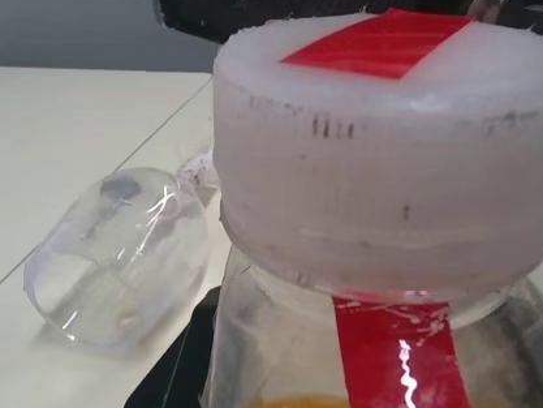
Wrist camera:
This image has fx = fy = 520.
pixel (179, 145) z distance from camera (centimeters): 46.6
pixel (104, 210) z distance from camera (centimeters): 25.0
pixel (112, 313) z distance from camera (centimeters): 26.8
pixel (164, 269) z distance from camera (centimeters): 27.0
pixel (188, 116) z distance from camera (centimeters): 52.6
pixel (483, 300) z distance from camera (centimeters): 5.9
